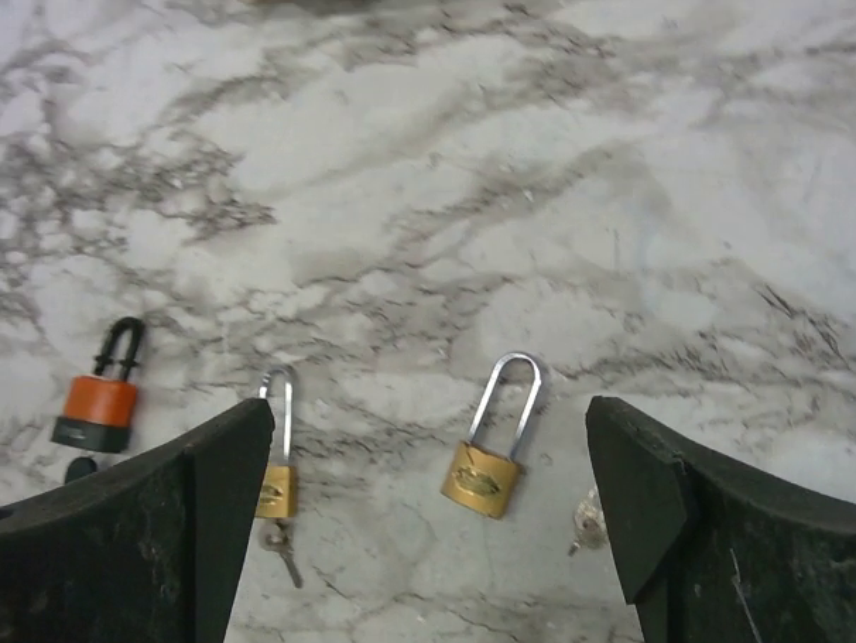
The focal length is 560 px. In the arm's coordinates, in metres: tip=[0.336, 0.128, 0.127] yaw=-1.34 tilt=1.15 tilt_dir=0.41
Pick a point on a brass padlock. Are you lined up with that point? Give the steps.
Brass padlock: pixel (482, 478)
Spot straight below the gripper: (529, 434)
Offset right in the picture ≈ -0.019 m
Offset up in the picture ≈ -0.019 m
Picture right, in the arm's axes = (cos(yaw), sin(yaw)) = (cos(-1.34), sin(-1.34)) = (0.229, -0.973)
Picture up, in the arm's axes = (-sin(yaw), cos(yaw)) = (0.973, 0.229)
Move = offset right · picture right + offset up · picture up = -0.019 · (0.229, -0.973) + (-0.019) · (0.973, 0.229) = (-0.023, 0.014) m
New position = tip + move = (0.336, 0.128) + (-0.023, 0.014) = (0.313, 0.142) m
Length of the move = √((-0.023)² + 0.014²) = 0.027 m
Lined up (within 0.02 m)? 0.027 ≥ 0.02, so no
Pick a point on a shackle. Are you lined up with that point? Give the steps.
Shackle: pixel (506, 358)
Spot straight below the gripper: (529, 434)
Offset right in the picture ≈ -0.009 m
Offset up in the picture ≈ 0.035 m
Picture right, in the arm's axes = (cos(yaw), sin(yaw)) = (cos(-1.34), sin(-1.34)) = (0.229, -0.973)
Picture up, in the arm's axes = (-sin(yaw), cos(yaw)) = (0.973, 0.229)
Move = offset right · picture right + offset up · picture up = -0.009 · (0.229, -0.973) + 0.035 · (0.973, 0.229) = (0.032, 0.017) m
New position = tip + move = (0.336, 0.128) + (0.032, 0.017) = (0.368, 0.145) m
Length of the move = √(0.032² + 0.017²) = 0.036 m
Lined up (within 0.02 m)? 0.036 ≥ 0.02, so no
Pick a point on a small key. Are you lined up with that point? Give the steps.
Small key: pixel (274, 533)
Spot straight below the gripper: (529, 434)
Offset right in the picture ≈ -0.134 m
Offset up in the picture ≈ -0.047 m
Picture right, in the arm's axes = (cos(yaw), sin(yaw)) = (cos(-1.34), sin(-1.34)) = (0.229, -0.973)
Picture up, in the arm's axes = (-sin(yaw), cos(yaw)) = (0.973, 0.229)
Move = offset right · picture right + offset up · picture up = -0.134 · (0.229, -0.973) + (-0.047) · (0.973, 0.229) = (-0.076, 0.120) m
New position = tip + move = (0.336, 0.128) + (-0.076, 0.120) = (0.260, 0.248) m
Length of the move = √((-0.076)² + 0.120²) = 0.142 m
Lined up (within 0.02 m)? 0.142 ≥ 0.02, so no
